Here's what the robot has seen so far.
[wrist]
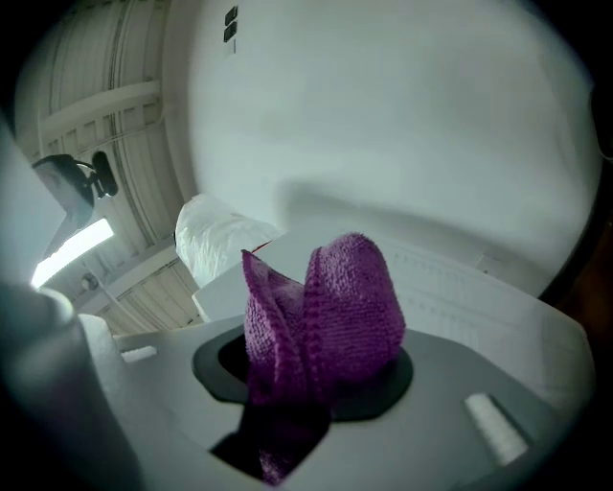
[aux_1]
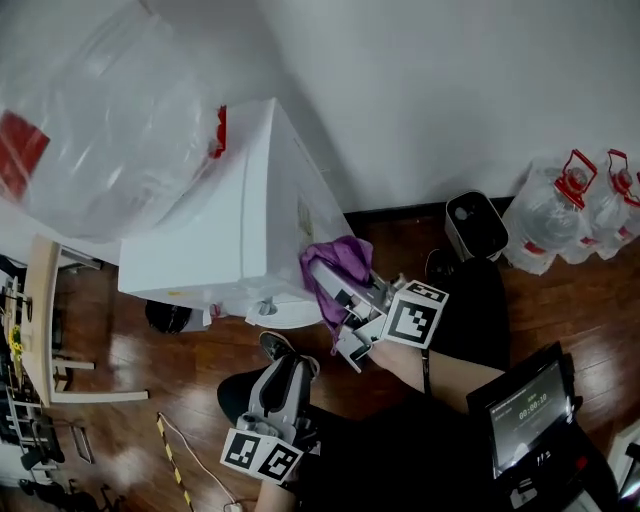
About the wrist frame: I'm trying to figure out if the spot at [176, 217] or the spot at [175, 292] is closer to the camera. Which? spot at [176, 217]
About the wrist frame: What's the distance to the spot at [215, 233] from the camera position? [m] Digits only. 0.30
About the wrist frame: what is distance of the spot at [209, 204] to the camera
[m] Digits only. 0.41
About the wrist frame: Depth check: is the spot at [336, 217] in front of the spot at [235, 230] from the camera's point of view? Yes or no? No
